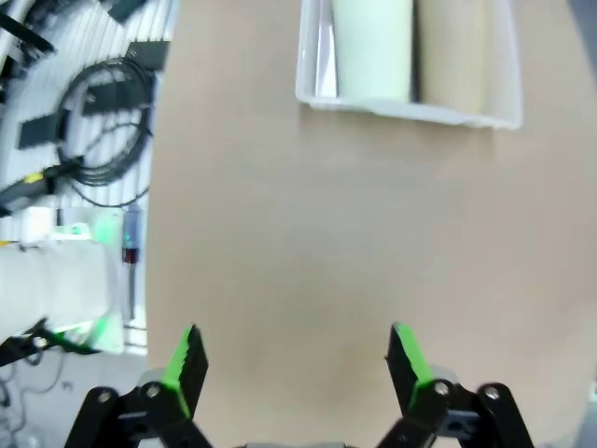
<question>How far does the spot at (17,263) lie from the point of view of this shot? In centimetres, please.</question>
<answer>Approximately 30.4 cm.</answer>
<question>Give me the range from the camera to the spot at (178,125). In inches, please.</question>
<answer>Approximately 13.9 in.</answer>
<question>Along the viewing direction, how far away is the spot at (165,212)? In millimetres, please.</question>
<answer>Approximately 352 mm.</answer>
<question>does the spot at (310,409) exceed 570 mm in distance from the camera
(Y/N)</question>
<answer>N.</answer>
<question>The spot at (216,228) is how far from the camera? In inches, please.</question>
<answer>Approximately 13.7 in.</answer>
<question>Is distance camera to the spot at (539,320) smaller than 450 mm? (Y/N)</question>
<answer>Y.</answer>
